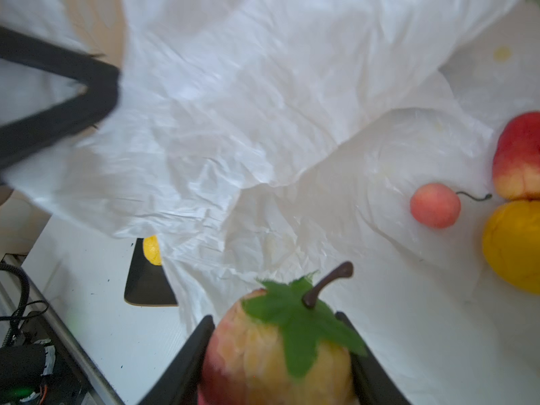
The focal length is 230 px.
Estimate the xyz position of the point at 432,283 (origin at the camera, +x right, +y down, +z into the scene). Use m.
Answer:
(0.149, 0.070, 0.209)

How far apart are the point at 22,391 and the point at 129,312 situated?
0.487 feet

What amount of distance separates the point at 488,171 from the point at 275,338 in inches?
10.62

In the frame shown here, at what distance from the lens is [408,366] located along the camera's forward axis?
197 mm

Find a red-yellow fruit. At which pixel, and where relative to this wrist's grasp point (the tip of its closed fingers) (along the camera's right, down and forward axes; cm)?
(243, 358), offset (-0.8, -0.7, -3.0)

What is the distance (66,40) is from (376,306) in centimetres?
27.5

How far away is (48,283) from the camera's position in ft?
1.413

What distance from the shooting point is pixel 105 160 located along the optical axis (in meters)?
0.110

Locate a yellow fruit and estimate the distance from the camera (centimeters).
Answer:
[535,245], 15.5 centimeters

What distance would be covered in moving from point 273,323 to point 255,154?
7.2 cm

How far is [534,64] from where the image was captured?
23.2 centimetres

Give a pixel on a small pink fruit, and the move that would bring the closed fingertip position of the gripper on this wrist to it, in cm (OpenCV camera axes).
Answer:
(435,207), offset (14.8, -4.5, 10.6)

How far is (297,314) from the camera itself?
7.3 cm

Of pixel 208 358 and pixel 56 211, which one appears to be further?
pixel 56 211

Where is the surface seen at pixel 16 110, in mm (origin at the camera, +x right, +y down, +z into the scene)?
(-104, -35, 94)

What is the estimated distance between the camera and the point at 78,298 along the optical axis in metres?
0.387

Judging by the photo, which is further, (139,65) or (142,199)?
(142,199)

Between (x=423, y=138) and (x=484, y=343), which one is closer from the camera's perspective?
(x=484, y=343)

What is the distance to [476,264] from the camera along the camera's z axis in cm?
20.1

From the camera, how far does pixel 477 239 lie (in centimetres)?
20.6
